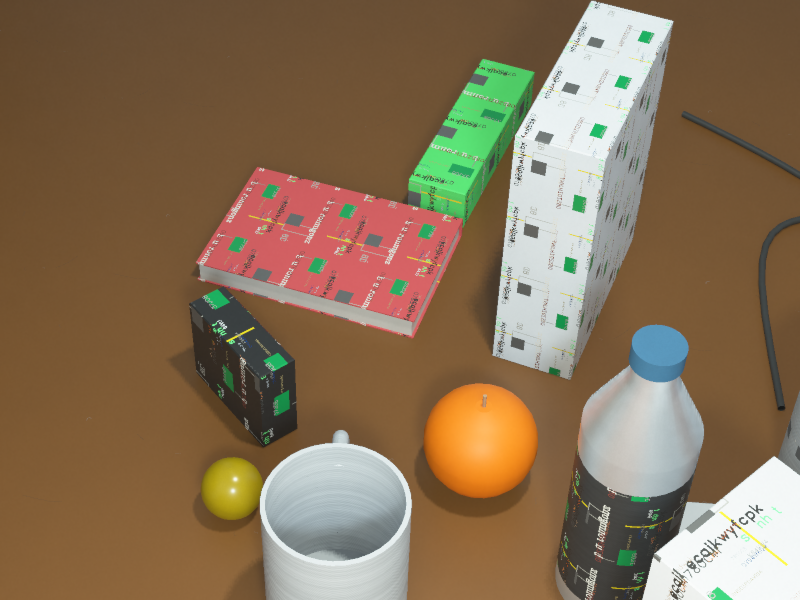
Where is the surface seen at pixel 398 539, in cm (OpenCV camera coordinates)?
(-0.1, 13.4, 84.5)

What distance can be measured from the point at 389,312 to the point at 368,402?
0.074 metres

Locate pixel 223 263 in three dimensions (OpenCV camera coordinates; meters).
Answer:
(-0.131, -0.027, 1.121)

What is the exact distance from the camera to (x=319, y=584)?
0.844 meters

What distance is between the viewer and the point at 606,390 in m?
0.836

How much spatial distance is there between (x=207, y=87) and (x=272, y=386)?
1.316 feet

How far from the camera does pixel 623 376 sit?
82.3 cm

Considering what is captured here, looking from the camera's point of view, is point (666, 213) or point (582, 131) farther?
point (666, 213)

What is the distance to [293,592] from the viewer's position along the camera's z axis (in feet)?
2.824

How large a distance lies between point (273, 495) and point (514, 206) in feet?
0.821

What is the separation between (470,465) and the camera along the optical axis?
95.4 cm

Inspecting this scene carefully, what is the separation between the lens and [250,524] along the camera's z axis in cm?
97.9

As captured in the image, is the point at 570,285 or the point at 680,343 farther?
the point at 570,285

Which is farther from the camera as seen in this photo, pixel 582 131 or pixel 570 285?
pixel 570 285

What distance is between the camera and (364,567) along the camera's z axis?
0.837m

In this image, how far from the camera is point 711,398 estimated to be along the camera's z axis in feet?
3.492

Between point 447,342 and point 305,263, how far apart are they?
0.123 m
